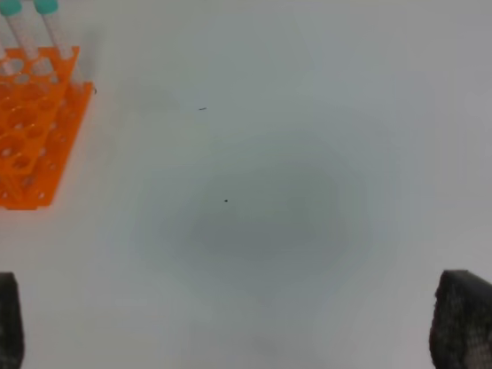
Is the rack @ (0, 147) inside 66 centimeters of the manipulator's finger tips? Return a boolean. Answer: true
